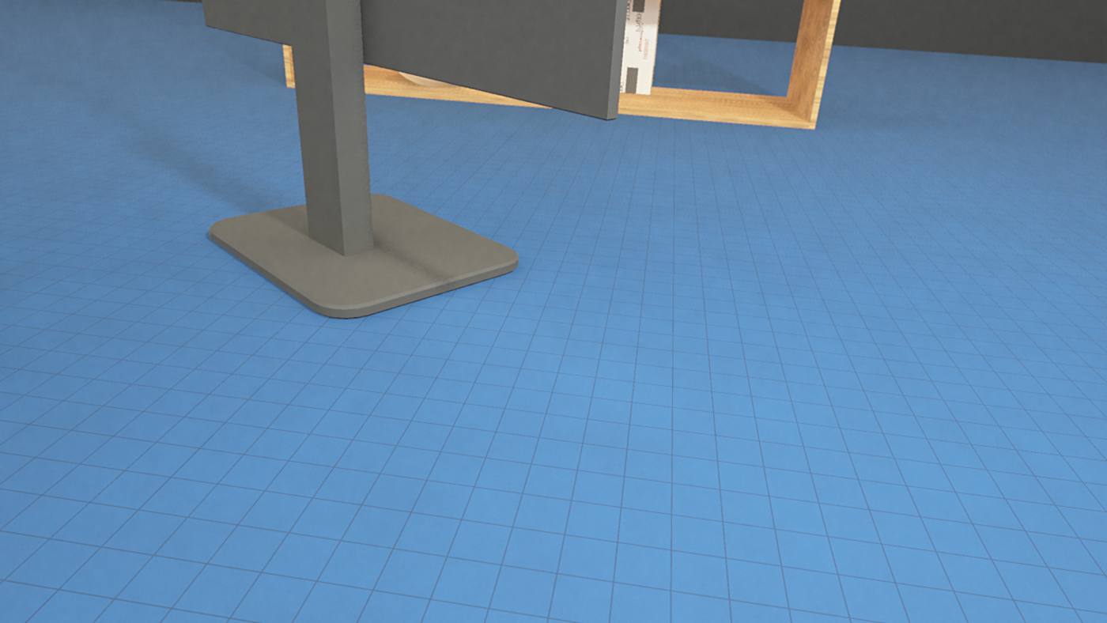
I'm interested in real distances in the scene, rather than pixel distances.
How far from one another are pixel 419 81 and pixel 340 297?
89.7 centimetres

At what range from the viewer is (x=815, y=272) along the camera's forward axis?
1.978ft

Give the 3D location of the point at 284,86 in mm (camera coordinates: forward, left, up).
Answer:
(1284, 469, 392)

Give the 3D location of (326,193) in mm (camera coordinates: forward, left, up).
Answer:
(547, 168, 88)

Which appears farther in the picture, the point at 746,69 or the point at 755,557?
the point at 746,69

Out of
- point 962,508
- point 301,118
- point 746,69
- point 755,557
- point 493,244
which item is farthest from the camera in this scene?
point 746,69

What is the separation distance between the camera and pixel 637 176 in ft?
2.794

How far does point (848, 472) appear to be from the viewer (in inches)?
14.16

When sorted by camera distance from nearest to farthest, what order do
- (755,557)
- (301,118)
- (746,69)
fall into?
(755,557) → (301,118) → (746,69)

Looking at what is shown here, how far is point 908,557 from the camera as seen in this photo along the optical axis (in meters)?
0.308

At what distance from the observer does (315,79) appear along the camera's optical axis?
515mm

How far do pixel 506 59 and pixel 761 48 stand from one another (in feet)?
7.498

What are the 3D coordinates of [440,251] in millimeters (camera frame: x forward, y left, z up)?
(575, 88, 47)

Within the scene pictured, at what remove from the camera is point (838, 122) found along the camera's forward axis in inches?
48.95

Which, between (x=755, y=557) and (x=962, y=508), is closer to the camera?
(x=755, y=557)

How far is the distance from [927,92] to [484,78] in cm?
154.9

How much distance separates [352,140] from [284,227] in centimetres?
12.4

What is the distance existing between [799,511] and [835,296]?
26.9 centimetres

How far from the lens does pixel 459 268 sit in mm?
544

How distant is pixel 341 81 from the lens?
504 mm

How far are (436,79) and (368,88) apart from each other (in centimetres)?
86.9

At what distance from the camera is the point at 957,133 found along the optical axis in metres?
1.214

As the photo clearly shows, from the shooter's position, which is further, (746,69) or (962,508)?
(746,69)
